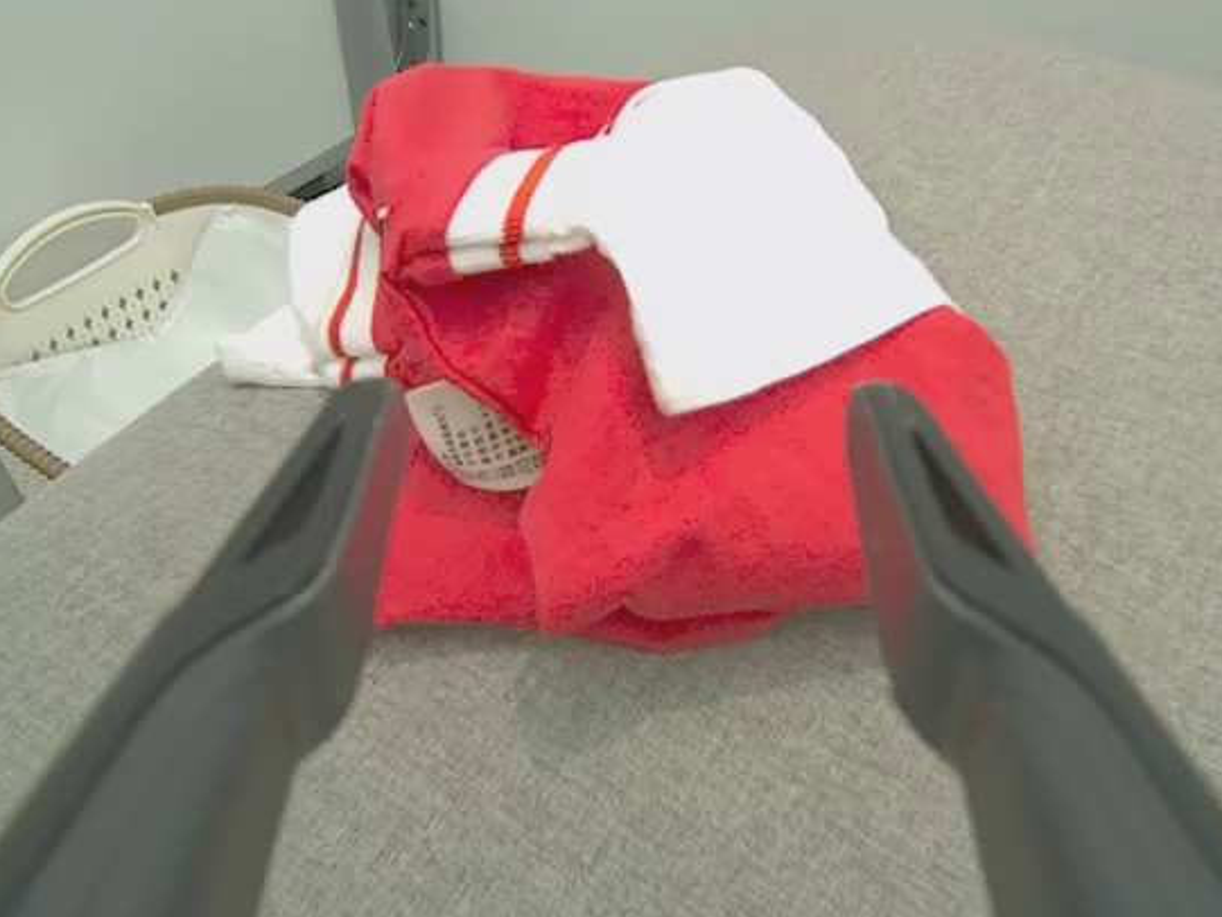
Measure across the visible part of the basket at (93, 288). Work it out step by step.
Physical size ≈ 9.4 cm
Edges: (28, 230), (146, 335)
Size in pixels = sqrt((146 - 28)^2 + (335 - 230)^2) = 158 px
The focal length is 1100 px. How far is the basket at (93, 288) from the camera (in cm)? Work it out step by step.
Depth = focal length * physical size / size in pixels = 1100 * 9.4 / 158 = 65.4 cm
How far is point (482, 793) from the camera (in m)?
0.19
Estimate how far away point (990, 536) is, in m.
0.09
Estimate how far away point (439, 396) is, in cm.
20.7
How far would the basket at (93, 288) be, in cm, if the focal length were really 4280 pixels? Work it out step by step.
Depth = focal length * physical size / size in pixels = 4280 * 9.4 / 158 = 254.6 cm
